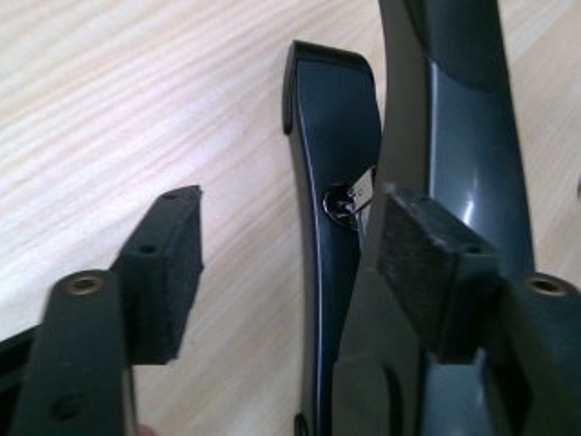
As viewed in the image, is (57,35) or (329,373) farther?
(57,35)

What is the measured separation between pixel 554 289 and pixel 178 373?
0.405 ft

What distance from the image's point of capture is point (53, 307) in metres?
0.062

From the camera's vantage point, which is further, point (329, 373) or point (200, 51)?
point (200, 51)

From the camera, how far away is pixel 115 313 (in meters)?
0.062

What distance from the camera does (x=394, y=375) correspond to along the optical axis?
9.3 cm

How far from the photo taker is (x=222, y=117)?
0.641 feet

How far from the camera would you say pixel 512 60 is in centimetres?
29.4

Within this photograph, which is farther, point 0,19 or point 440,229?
point 0,19

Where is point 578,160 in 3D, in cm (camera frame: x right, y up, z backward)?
(19.0, 3.8, -27.1)

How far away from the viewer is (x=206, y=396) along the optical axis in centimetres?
14.5

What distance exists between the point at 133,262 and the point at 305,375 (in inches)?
4.20

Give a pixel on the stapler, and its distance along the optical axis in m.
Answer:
(447, 109), 0.111 m

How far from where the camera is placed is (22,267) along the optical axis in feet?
0.461

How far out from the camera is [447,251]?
7.5 centimetres

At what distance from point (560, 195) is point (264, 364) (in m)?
0.213

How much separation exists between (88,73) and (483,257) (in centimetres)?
18.6

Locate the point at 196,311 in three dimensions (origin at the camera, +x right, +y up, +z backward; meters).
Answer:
(-0.038, -0.037, -0.156)
